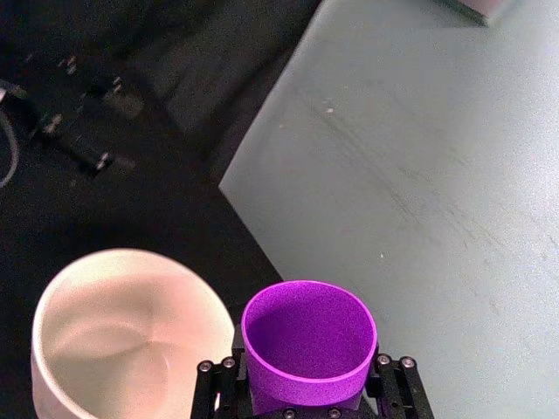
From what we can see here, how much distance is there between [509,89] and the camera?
1.957 ft

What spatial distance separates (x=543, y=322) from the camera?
55.8 cm

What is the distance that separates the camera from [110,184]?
0.429 m

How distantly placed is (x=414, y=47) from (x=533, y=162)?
1.045 ft

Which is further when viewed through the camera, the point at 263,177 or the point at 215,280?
the point at 263,177

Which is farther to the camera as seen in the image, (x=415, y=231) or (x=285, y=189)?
(x=285, y=189)

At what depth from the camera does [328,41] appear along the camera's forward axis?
2.661 ft

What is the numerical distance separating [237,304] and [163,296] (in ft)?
0.451

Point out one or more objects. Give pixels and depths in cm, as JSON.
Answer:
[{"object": "purple cup", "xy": [307, 336], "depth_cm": 16.3}]

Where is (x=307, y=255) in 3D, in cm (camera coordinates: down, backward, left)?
(10.9, -82.9, -6.8)

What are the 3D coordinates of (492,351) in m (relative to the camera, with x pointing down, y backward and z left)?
(0.248, -0.598, -0.375)

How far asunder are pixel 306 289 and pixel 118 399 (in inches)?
7.53

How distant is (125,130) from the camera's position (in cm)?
54.3

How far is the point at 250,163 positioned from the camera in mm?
945

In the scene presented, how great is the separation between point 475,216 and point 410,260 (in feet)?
0.475

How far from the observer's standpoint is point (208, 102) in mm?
861

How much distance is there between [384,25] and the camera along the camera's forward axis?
0.732 m

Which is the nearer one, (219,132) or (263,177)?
(219,132)
